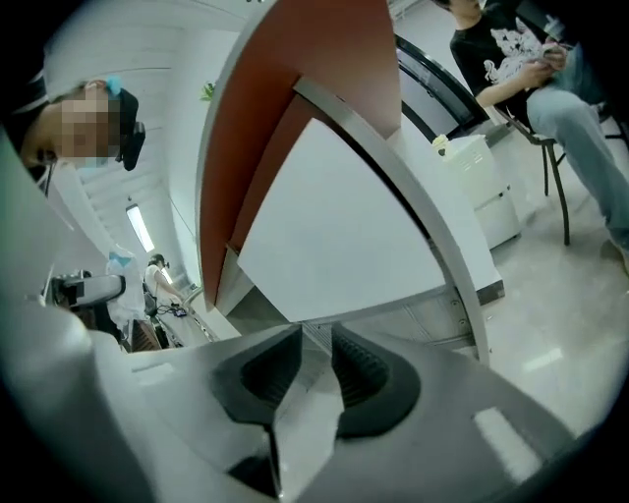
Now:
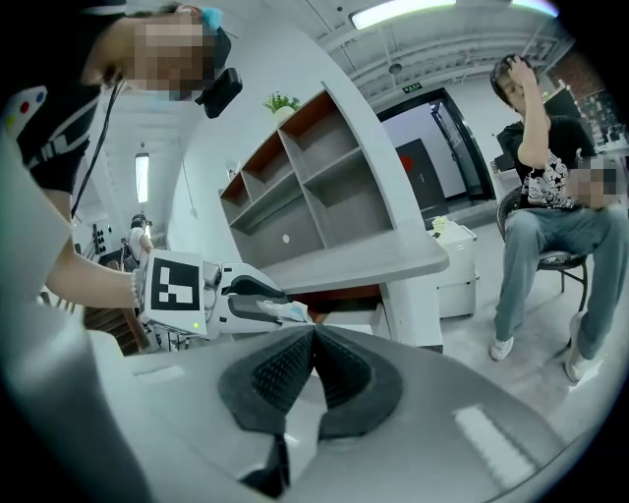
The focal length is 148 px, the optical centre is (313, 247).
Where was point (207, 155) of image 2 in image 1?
[184, 180]
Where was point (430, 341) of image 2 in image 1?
[487, 280]
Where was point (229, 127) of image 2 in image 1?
[190, 144]
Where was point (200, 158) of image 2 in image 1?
[180, 187]
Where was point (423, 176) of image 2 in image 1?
hidden
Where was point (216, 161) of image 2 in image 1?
[192, 181]
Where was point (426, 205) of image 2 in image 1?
hidden
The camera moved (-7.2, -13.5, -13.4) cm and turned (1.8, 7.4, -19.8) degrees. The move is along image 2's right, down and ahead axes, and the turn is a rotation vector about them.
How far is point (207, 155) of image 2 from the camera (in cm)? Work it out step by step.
Same point in image 1: (184, 180)
Lens distortion: too large to triangulate
Depth ≈ 106.6 cm
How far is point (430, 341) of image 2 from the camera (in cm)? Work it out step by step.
Same point in image 1: (487, 280)
Lens distortion: too large to triangulate
Depth ≈ 57.1 cm
